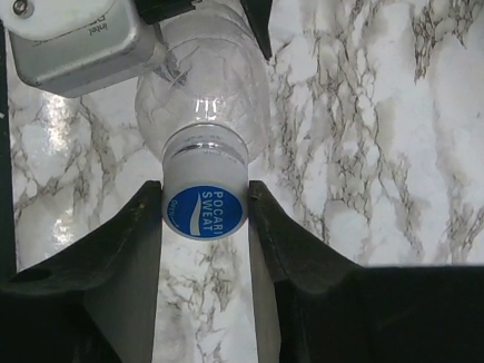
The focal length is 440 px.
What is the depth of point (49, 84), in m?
0.13
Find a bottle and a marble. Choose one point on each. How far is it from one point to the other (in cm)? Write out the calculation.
Bottle: pixel (203, 102), depth ≈ 16.3 cm
Marble: pixel (415, 151), depth ≈ 44.4 cm
Difference across the image ≈ 20.5 cm
Depth difference = 44.4 - 16.3 = 28.1 cm
Distance = sqrt(difference across the image^2 + depth difference^2) = sqrt(20.5^2 + 28.1^2) = 34.8 cm
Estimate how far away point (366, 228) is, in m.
0.46
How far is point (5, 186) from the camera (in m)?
0.41
